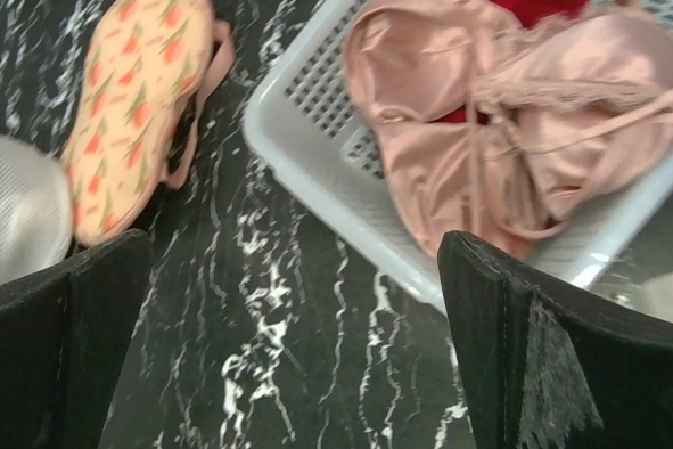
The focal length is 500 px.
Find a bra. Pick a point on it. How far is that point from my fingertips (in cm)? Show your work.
Where the fingertips would meet: at (293, 240), depth: about 14.9 cm
Bra: at (576, 87), depth: about 29.6 cm
Forward = object depth - fingertip depth = 29.6 - 14.9 = 14.7 cm
Right of the fingertips: about 16.3 cm
Down from the fingertips: about -7.5 cm
Distance = sqrt(forward^2 + right^2 + down^2) = sqrt(14.7^2 + 16.3^2 + (-7.5)^2) = 23.2 cm
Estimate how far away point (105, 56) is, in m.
0.555
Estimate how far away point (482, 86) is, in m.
0.362
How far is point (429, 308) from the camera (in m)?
0.393
